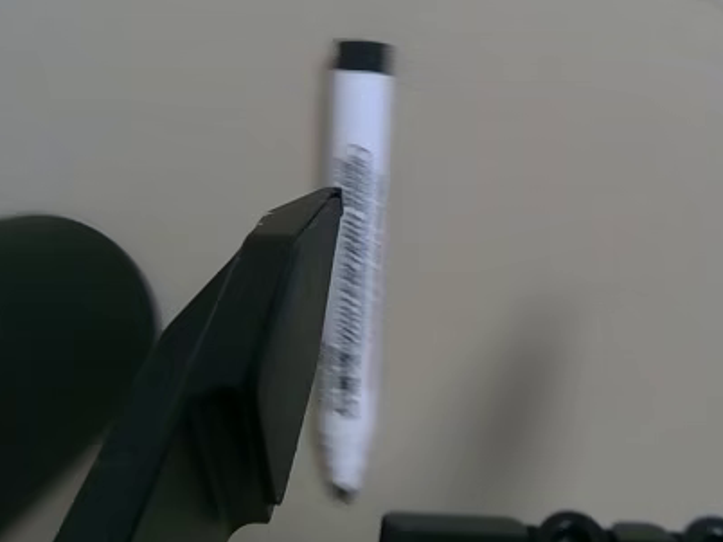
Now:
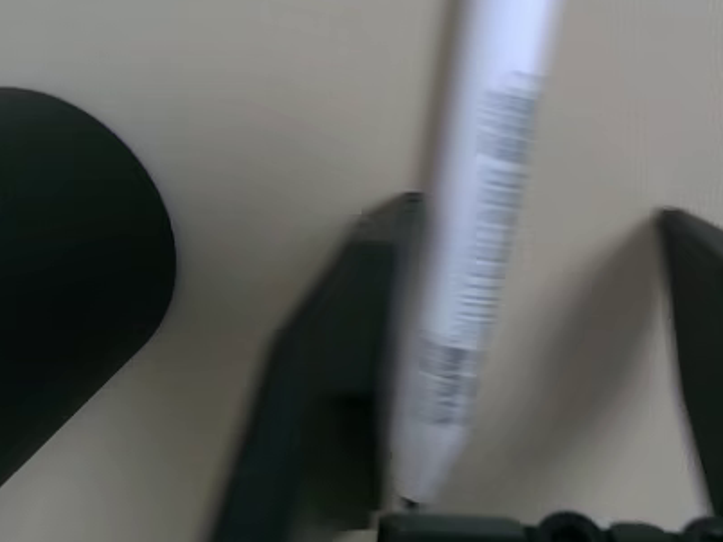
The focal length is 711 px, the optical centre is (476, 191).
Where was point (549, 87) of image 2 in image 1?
[393, 157]
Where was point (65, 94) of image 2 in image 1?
[39, 214]
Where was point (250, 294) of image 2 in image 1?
hidden
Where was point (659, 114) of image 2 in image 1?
[467, 164]
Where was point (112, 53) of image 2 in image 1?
[76, 178]
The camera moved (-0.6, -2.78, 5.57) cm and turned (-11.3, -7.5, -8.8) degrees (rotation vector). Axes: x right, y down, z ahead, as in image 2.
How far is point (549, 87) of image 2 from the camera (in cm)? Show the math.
Match in image 1: (393, 157)
Lens distortion: small
With the camera's turn undone = (393, 157) rotated by (11.3, 7.5, 8.8) degrees = (503, 9)
Disparity in y = 9 − 87 = -78 px
Pixels from centre = 9 − 191 = -182 px
Depth = (focal length × move down − pixels from centre × move ahead) ÷ disparity = (711 × (-2.78) − (-182) × 5.57) ÷ (-78) = (-1976.58 − (-1013.74)) ÷ (-78) = -962.84 ÷ (-78) = 12.3 cm
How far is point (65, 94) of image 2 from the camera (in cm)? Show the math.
Match in image 1: (39, 214)
Lens distortion: small
With the camera's turn undone = (39, 214) rotated by (11.3, 7.5, 8.8) degrees = (163, 19)
Disparity in x = 163 − 65 = 98 px
Pixels from centre = 163 − 476 = -313 px
Depth = (focal length × move right − pixels from centre × move ahead) ÷ disparity = (711 × (-0.6) − (-313) × 5.57) ÷ 98 = (-426.6 − (-1743.41)) ÷ 98 = 1316.81 ÷ 98 = 13.4 cm
